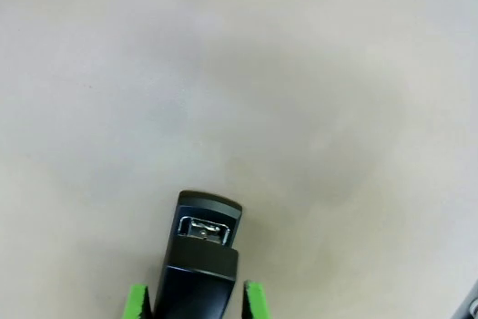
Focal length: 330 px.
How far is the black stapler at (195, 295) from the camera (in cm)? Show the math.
Physical size ~ 2.7 cm
Edges: (160, 285), (227, 305)
Apparent size = sqrt((227 - 160)**2 + (305 - 285)**2) = 70 px
Depth = focal length * physical size / apparent size = 330 * 2.7 / 70 = 12.7 cm
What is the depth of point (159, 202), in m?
0.172
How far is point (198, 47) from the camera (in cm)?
14.4
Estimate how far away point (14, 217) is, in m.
0.186
